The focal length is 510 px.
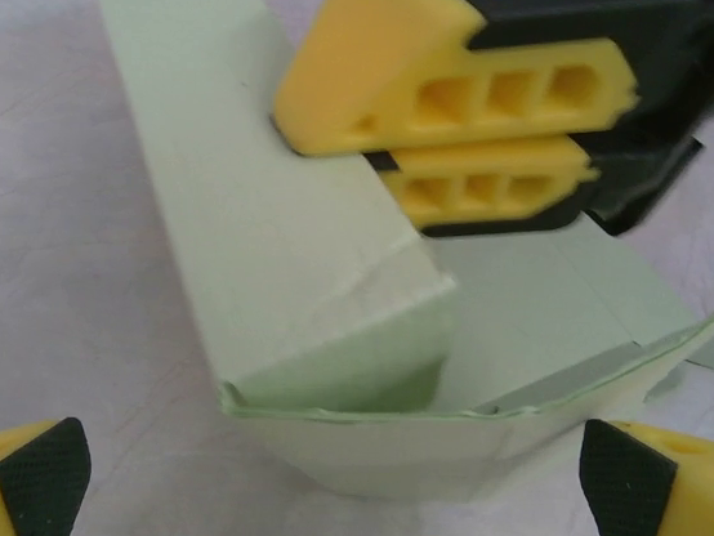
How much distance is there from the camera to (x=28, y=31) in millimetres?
262

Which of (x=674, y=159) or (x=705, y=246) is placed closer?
(x=674, y=159)

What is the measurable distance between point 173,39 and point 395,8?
5.9 centimetres

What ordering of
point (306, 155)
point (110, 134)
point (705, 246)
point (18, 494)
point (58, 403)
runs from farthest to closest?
1. point (705, 246)
2. point (110, 134)
3. point (58, 403)
4. point (306, 155)
5. point (18, 494)

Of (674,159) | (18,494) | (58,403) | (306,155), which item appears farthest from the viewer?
(58,403)

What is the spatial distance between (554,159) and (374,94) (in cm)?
4.3

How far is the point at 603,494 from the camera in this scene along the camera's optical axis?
0.089 meters

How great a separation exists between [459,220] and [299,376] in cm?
5.7

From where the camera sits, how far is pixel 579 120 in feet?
0.317

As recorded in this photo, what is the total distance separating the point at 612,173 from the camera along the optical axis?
111 millimetres

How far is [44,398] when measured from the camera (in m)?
0.151

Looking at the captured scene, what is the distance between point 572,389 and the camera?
0.647 feet

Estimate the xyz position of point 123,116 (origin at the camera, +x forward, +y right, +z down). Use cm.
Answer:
(23.6, -11.3, -7.3)

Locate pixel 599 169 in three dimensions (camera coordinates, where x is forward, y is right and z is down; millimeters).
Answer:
(109, 51, -21)

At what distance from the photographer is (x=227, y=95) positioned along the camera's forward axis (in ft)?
0.336

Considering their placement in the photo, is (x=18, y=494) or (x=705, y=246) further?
(x=705, y=246)

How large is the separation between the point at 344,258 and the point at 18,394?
0.130 m

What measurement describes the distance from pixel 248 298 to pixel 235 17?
79mm

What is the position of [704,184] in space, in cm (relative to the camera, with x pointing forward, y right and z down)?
(30.9, 20.7, -5.0)

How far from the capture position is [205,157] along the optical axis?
0.302 feet

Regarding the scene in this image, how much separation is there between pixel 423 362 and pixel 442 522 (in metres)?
0.090

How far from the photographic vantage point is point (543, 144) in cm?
10.5

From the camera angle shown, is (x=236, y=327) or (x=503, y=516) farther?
(x=503, y=516)
